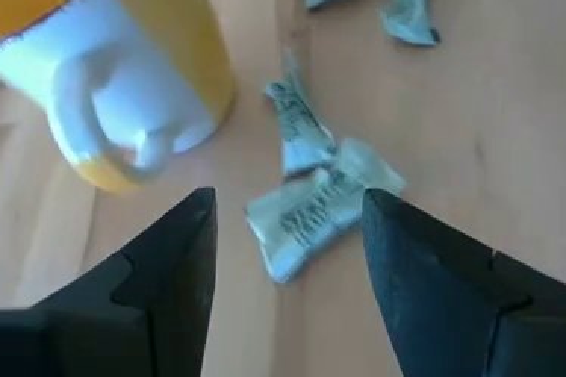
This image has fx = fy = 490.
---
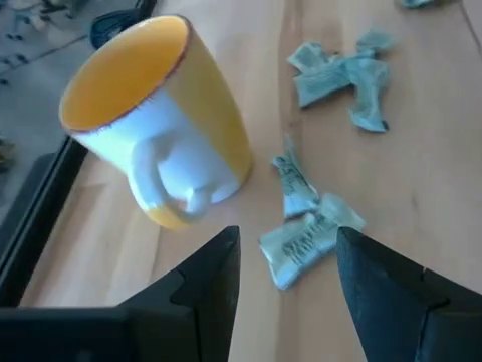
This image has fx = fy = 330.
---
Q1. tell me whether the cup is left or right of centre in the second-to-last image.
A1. Left.

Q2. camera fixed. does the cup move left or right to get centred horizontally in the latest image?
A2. Right.

